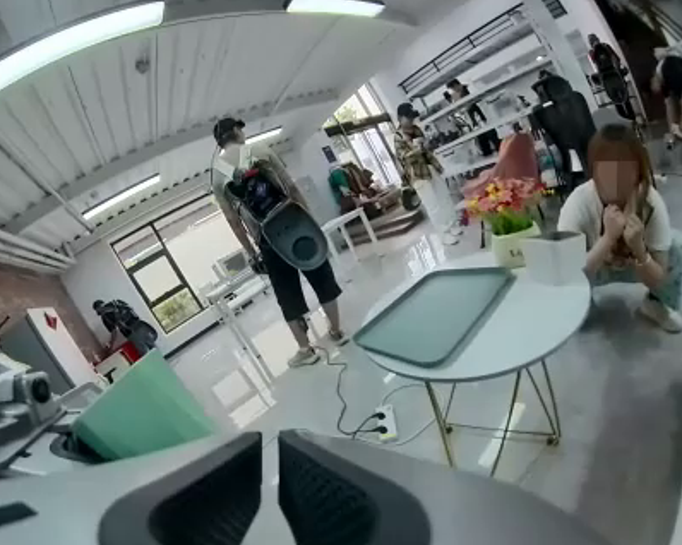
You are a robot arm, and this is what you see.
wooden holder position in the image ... No wooden holder in this image.
the grey-green tray observed depth (m) ... 0.54
